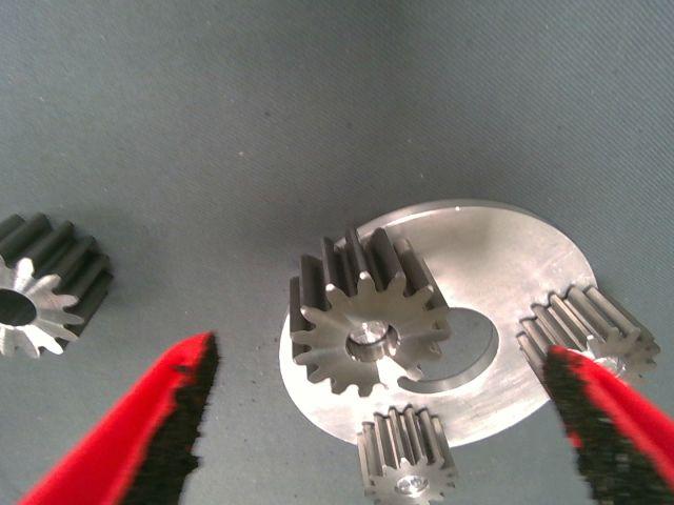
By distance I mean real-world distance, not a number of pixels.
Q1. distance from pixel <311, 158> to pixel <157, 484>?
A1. approx. 4.0 in

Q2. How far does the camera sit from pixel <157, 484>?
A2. approx. 2.5 in

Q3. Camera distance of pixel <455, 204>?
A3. approx. 5.7 in

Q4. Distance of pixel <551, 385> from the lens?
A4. approx. 3.6 in

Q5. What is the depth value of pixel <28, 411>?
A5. approx. 7.3 in

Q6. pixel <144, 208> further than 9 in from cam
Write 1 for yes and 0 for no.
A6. 0

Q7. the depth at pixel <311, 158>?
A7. approx. 5.4 in

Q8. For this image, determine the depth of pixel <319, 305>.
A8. approx. 4.7 in

